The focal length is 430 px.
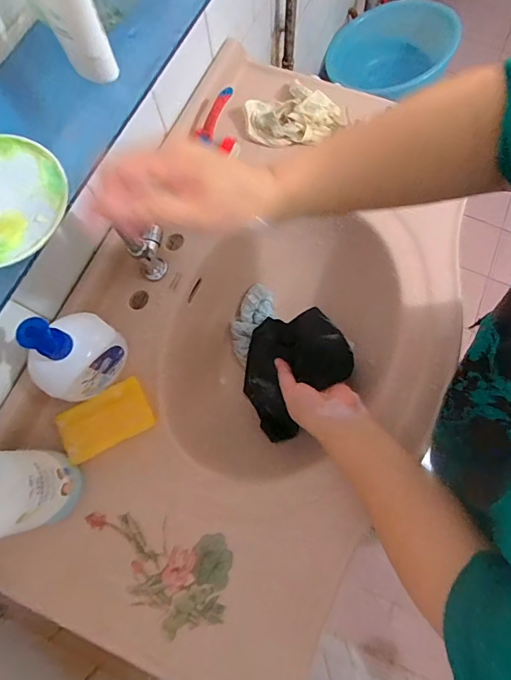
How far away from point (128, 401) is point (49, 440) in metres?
0.105

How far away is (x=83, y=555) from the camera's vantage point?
20.31 inches

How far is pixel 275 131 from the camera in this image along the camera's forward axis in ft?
2.012

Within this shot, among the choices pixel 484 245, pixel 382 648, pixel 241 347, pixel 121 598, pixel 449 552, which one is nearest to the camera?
pixel 449 552

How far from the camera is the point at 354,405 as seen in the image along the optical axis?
1.570 ft

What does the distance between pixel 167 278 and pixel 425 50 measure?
95.7 cm

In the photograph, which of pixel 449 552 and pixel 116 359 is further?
pixel 116 359

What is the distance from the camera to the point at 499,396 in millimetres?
329

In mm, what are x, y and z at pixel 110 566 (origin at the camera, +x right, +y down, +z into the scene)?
(-160, 251, 513)

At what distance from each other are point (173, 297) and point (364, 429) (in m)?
0.318

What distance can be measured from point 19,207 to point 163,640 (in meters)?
0.456

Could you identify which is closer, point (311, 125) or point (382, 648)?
point (311, 125)

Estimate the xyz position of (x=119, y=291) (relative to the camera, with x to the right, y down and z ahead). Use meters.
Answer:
(-0.177, -0.066, 0.580)

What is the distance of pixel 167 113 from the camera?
585mm

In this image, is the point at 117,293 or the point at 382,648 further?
the point at 382,648

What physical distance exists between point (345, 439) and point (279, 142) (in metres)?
0.433

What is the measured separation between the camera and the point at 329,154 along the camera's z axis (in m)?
0.312

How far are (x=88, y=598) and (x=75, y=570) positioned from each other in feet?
0.106

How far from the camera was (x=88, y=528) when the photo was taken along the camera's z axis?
1.725ft

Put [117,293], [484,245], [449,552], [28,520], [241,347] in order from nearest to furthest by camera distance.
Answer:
[449,552]
[28,520]
[117,293]
[241,347]
[484,245]

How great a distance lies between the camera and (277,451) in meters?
0.604

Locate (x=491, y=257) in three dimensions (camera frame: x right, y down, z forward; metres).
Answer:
(0.725, -0.257, 1.261)

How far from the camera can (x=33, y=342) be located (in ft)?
1.398
